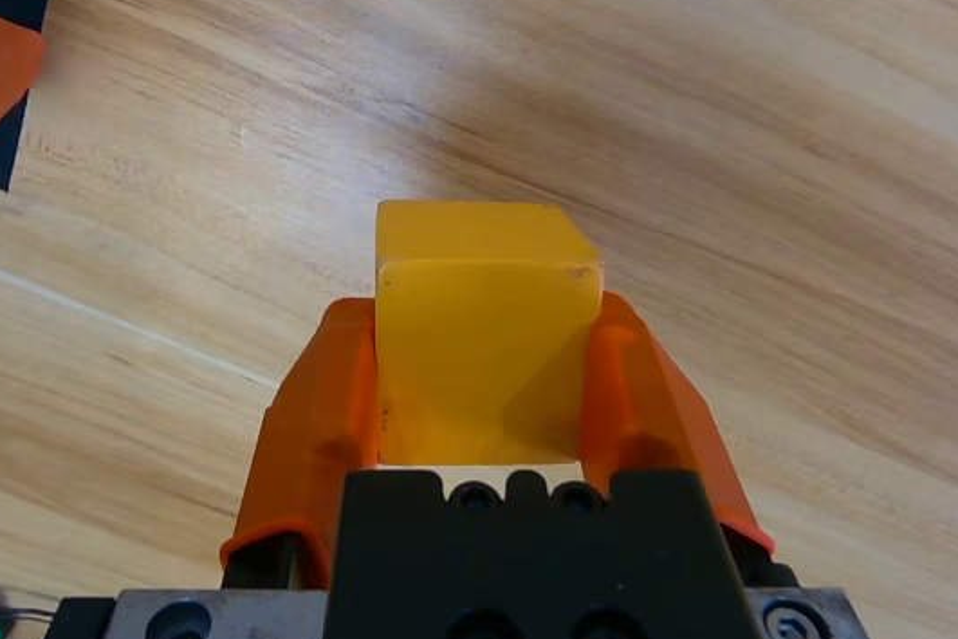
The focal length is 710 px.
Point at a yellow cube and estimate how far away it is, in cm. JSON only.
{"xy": [488, 284], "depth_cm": 12.2}
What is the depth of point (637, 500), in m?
0.078
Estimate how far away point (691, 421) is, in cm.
10.4
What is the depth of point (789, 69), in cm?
18.8
